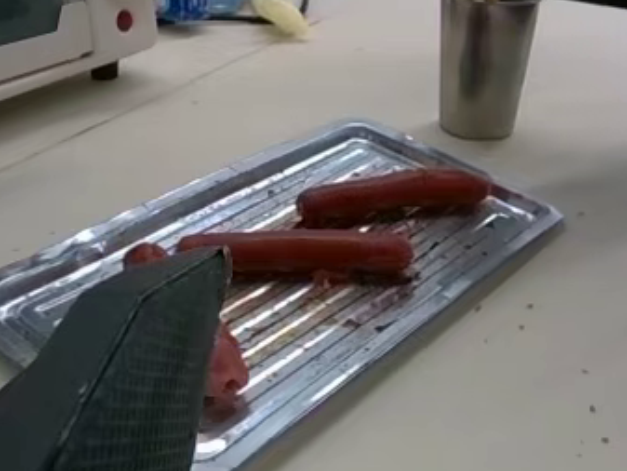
Q: The cup — real length in cm?
A: about 8 cm
Q: Width of the cup please. [cm]
A: about 5 cm
Q: What's the z-distance of the cup from the camera in cm?
A: about 41 cm
